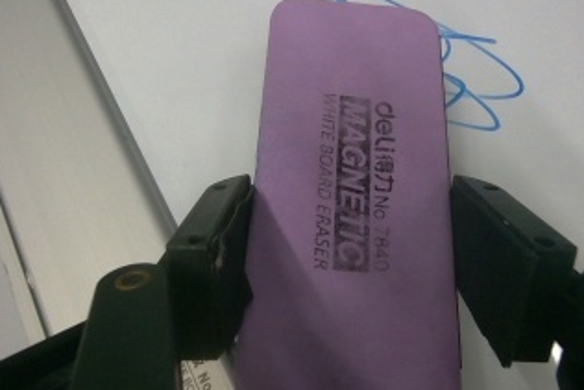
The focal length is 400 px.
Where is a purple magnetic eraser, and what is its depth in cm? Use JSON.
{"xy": [346, 341], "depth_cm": 8.3}
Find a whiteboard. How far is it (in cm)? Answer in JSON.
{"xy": [573, 56], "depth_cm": 14.6}
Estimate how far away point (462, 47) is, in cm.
14.9
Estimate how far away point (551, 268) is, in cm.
6.6
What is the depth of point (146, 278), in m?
0.065
